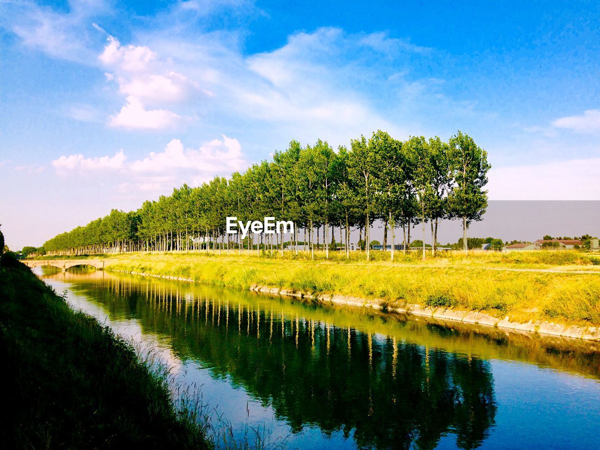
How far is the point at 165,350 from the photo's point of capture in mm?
24938

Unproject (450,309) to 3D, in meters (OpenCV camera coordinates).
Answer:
(13.25, 7.46, 33.75)

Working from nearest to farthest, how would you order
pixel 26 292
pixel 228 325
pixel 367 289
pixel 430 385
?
pixel 430 385 < pixel 26 292 < pixel 228 325 < pixel 367 289

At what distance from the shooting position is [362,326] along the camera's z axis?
104ft

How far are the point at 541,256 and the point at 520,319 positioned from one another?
21534mm

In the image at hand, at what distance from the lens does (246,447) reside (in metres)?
11.7

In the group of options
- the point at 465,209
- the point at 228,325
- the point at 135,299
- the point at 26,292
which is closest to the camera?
the point at 26,292

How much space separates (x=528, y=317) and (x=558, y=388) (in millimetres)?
11696

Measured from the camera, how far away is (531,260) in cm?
4588

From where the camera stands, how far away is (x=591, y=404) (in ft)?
53.3

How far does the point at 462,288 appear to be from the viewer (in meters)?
34.0

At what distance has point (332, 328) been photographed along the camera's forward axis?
102 ft

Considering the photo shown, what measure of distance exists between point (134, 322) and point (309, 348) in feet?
58.8

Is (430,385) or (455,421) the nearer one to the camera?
(455,421)

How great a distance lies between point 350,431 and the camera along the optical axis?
14.2 meters

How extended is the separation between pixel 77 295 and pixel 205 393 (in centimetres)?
4514

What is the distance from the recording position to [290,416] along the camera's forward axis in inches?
605

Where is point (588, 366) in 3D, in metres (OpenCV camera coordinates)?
(15.57, 7.62, 20.62)

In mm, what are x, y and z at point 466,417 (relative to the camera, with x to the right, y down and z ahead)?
(6643, 7689, 15258)

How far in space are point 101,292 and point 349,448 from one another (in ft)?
180

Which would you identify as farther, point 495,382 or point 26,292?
point 26,292

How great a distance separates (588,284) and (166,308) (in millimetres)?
38948
